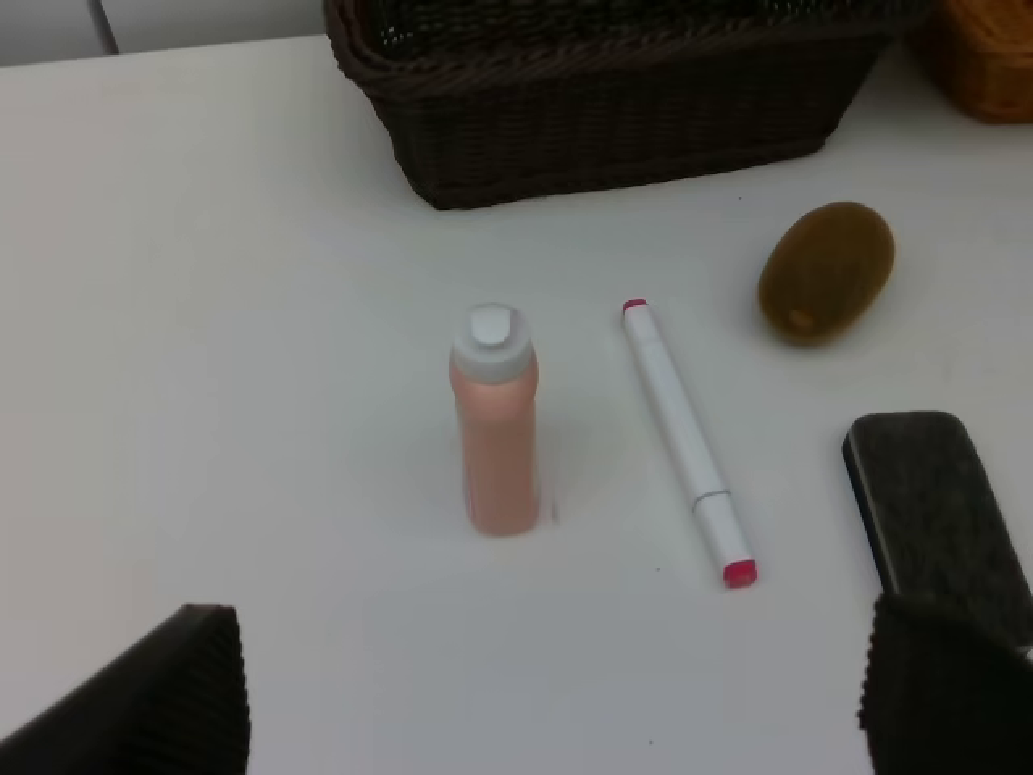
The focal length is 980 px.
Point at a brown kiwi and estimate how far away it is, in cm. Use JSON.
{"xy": [827, 270], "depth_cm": 46.2}
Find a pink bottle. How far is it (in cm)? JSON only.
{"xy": [493, 370], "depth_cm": 34.9}
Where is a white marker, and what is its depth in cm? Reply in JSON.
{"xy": [701, 480], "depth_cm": 43.0}
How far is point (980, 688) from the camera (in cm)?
9.5
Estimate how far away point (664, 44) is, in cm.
46.9
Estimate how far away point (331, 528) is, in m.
0.436
